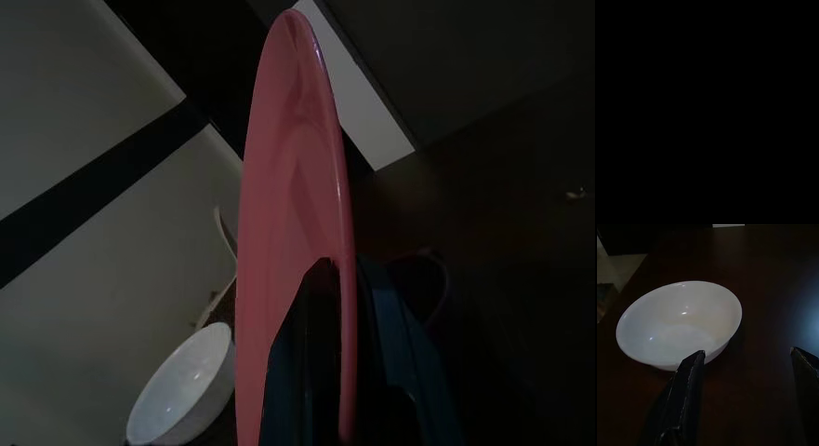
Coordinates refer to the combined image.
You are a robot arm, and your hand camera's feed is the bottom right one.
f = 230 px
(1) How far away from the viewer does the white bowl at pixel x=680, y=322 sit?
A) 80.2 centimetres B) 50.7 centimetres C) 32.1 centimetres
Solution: C)
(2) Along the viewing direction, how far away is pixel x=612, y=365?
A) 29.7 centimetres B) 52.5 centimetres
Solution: A)
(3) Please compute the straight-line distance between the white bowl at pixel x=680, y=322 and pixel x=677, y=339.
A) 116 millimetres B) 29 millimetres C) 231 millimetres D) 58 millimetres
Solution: B)
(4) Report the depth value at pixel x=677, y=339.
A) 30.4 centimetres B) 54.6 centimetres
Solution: A)
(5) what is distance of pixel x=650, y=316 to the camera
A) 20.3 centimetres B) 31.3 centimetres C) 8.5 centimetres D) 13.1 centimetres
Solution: B)
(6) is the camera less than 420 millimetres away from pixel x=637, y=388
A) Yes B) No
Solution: A)
